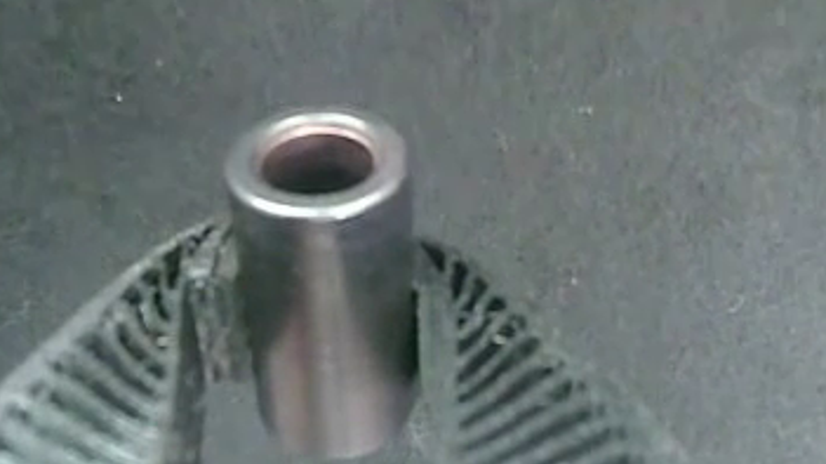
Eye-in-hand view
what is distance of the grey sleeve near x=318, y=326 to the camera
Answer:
Roughly 113 mm
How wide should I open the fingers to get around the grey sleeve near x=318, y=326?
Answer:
Roughly 19 mm
